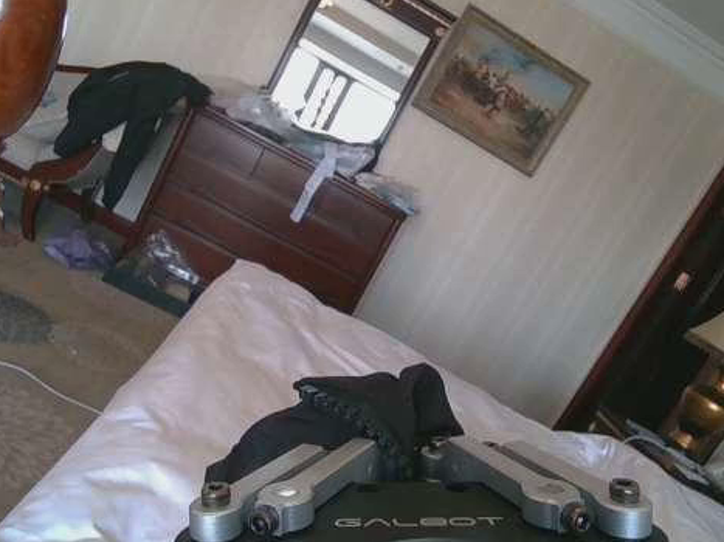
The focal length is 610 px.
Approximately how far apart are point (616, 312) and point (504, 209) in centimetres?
97.4

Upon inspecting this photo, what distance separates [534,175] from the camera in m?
3.55

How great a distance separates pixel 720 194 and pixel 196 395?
11.755ft

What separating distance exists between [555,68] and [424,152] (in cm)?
86.4

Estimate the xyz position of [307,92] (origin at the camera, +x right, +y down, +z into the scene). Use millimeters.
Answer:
(-290, -960, 3319)

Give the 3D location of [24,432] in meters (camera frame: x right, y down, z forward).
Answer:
(-0.857, 0.412, 1.536)

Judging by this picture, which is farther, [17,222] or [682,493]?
[17,222]

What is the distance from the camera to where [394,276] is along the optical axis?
142.47 inches

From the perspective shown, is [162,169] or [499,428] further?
[162,169]

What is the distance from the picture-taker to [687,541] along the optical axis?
1.25 m

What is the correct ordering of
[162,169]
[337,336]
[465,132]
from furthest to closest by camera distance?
[465,132] > [162,169] > [337,336]

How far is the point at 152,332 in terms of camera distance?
246.2 centimetres

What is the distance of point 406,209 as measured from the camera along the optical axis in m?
3.06

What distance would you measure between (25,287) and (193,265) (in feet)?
2.91

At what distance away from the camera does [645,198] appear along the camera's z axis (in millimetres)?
3622

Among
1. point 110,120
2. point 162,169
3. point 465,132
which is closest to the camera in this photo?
point 110,120

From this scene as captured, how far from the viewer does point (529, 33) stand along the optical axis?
11.117 feet

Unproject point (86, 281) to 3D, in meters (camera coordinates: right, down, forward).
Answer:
(-1.165, 0.044, 2.585)

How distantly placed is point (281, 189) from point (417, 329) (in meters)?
1.26

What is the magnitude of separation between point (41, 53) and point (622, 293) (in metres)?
3.78

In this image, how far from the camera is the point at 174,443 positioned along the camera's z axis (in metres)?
0.69

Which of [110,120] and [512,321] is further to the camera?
[512,321]

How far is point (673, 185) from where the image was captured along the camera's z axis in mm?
3616
